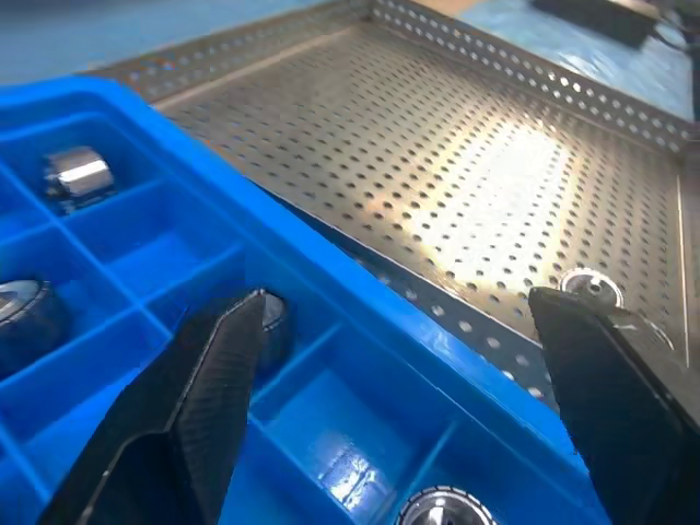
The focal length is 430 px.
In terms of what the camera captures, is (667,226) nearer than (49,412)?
No

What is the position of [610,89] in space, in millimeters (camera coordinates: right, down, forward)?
(289, -198, 469)

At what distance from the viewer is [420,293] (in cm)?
23.9

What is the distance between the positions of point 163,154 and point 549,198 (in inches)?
11.41

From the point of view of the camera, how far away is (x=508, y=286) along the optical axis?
264 millimetres

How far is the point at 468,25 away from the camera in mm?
488

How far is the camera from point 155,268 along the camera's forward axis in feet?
0.656

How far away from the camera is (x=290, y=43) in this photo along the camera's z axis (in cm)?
41.5

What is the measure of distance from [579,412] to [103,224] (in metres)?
0.194

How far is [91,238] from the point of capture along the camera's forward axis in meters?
0.187

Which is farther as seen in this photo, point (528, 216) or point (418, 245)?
point (528, 216)

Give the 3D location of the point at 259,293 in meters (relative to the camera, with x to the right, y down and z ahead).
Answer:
(-0.020, 0.006, 0.097)

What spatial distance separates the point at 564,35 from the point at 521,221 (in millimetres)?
560

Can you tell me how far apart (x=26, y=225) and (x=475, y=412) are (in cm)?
20.5

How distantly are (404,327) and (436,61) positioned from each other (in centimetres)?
43.5

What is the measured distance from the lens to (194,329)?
2.95 inches

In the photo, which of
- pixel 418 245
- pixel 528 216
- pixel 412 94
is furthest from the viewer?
pixel 412 94

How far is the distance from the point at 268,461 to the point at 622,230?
325 mm

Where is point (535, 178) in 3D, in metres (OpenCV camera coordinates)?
(0.157, -0.075, 0.364)

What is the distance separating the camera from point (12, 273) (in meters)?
0.168

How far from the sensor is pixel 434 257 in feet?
0.881

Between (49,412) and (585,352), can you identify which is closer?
(585,352)

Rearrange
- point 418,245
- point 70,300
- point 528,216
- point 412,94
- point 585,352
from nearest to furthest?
point 585,352 < point 70,300 < point 418,245 < point 528,216 < point 412,94
